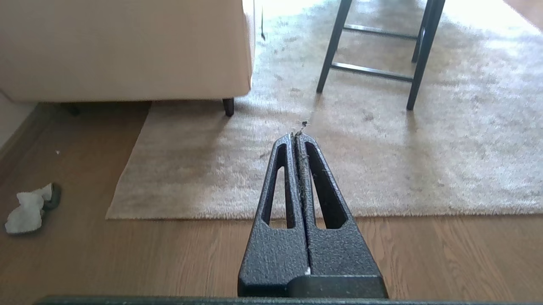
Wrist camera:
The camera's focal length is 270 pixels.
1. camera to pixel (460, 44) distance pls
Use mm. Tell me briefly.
From the lens, pixel (460, 44) is about 1400 mm away.
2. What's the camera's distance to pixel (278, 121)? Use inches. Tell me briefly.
The range from the camera to pixel (278, 121) is 42 in.
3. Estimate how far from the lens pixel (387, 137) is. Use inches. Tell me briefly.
The range from the camera to pixel (387, 137) is 40 in.
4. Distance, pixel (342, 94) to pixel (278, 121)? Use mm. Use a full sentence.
A string stretched from pixel (342, 94) to pixel (278, 121) would measure 321 mm.
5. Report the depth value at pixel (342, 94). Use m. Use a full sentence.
In this image, the depth of pixel (342, 94) is roughly 1.17 m.
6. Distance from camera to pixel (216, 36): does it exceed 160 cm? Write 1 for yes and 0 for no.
0
